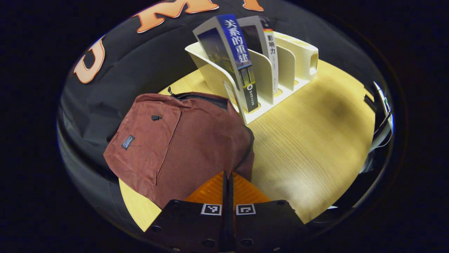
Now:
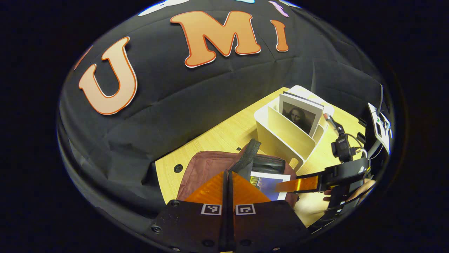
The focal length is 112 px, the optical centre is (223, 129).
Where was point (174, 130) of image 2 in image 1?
[134, 85]
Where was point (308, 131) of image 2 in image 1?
[260, 50]
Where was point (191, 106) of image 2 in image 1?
[145, 60]
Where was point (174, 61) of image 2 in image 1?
[129, 31]
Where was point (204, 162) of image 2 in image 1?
[140, 105]
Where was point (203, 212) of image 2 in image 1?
on the gripper
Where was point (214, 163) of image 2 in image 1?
[146, 106]
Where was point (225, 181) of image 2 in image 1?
on the gripper
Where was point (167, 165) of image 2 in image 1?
hidden
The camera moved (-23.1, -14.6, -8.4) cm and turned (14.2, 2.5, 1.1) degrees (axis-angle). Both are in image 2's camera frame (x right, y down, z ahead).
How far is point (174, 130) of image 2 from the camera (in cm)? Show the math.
Same point in image 1: (134, 85)
Lens distortion: too large to triangulate
Estimated depth ≈ 49.5 cm
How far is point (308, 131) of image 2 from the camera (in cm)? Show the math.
Same point in image 1: (260, 50)
Lens distortion: too large to triangulate
Estimated depth ≈ 31.0 cm
